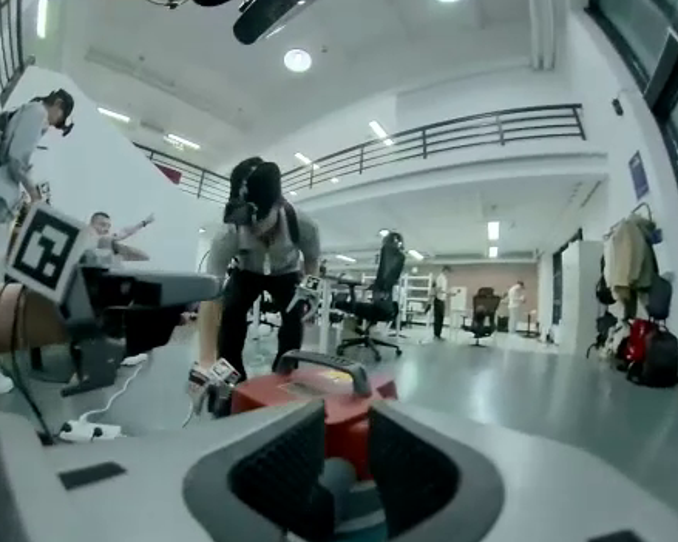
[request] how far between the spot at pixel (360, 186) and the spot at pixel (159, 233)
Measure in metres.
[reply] About 3.725 metres.
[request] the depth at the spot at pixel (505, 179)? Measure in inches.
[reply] Its depth is about 114.5 inches.
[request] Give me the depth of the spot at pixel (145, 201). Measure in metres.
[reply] Roughly 3.206 metres from the viewpoint.
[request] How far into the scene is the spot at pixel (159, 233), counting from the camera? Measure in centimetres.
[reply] That's 348.2 centimetres.
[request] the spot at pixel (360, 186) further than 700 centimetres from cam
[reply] No
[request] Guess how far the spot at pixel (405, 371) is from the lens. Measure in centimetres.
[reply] 178.3 centimetres or so.
